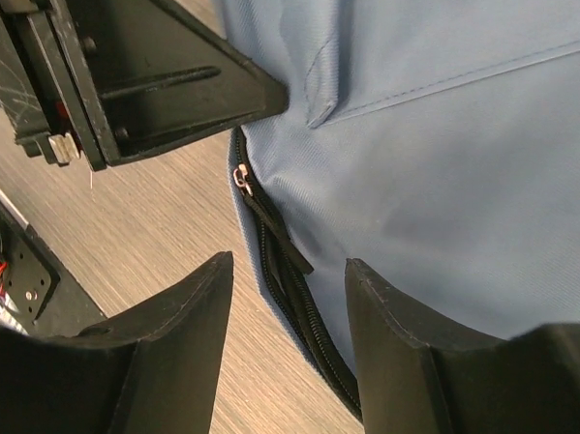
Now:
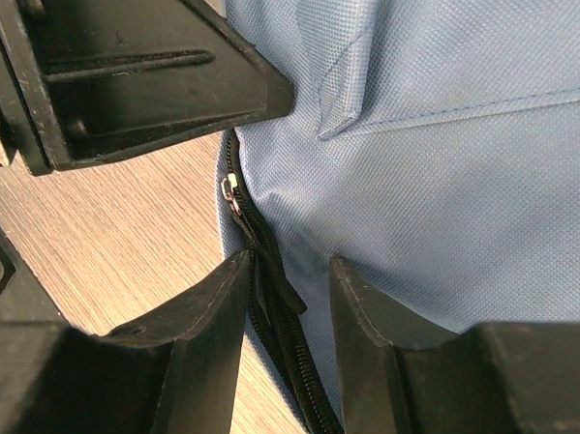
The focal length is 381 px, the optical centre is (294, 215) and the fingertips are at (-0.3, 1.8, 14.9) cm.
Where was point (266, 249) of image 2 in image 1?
[275, 225]
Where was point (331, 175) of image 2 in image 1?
[320, 154]
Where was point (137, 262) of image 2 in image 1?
[167, 259]
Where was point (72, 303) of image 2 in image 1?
[112, 302]
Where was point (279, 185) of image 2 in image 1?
[280, 170]
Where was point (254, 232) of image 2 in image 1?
[265, 210]
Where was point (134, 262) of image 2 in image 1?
[163, 259]
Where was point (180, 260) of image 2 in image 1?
[204, 253]
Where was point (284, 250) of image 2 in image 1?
[290, 224]
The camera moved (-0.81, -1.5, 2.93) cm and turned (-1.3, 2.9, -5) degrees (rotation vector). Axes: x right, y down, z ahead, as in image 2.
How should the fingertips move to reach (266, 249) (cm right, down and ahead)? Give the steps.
Same point in image 1: (275, 225)
Lens distortion: small
Corrected for the turn = (275, 225) rotated by (1.3, -2.9, 5) degrees = (255, 214)
Shift in y = 214 - 249 = -35 px
Pixels from centre = 214 - 215 = -1 px
Depth = (focal length * move down - pixels from centre * move ahead) / shift = (381 * (-1.5) - (-1) * 2.93) / (-35) = (-571.5 - (-2.93)) / (-35) = -568.57 / (-35) = 16.2 cm
Right of the camera = (x - centre x) * depth / focal length = (266 - 294) * 16.2 / 381 = -1.2 cm
Down from the camera = (y - centre y) * depth / focal length = (249 - 215) * 16.2 / 381 = 1.4 cm
From the fingertips = (right, down, depth) - fingertips = (-1.2, 1.4, 16.2) - (-0.3, 1.8, 14.9) = (-0.9, -0.4, 1.3) cm
Between the fingers? maybe
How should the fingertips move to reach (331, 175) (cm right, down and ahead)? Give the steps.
Same point in image 1: (320, 154)
Lens distortion: small
Corrected for the turn = (320, 154) rotated by (1.3, -2.9, 5) degrees = (306, 147)
Shift in y = 147 - 175 = -28 px
Pixels from centre = 147 - 215 = -68 px
Depth = (focal length * move down - pixels from centre * move ahead) / shift = (381 * (-1.5) - (-68) * 2.93) / (-28) = (-571.5 - (-199.24)) / (-28) = -372.26 / (-28) = 13.3 cm
Right of the camera = (x - centre x) * depth / focal length = (331 - 294) * 13.3 / 381 = 1.3 cm
Down from the camera = (y - centre y) * depth / focal length = (175 - 215) * 13.3 / 381 = -1.4 cm
From the fingertips = (right, down, depth) - fingertips = (1.3, -1.4, 13.3) - (-0.3, 1.8, 14.9) = (1.6, -3.2, -1.6) cm
Between the fingers? no
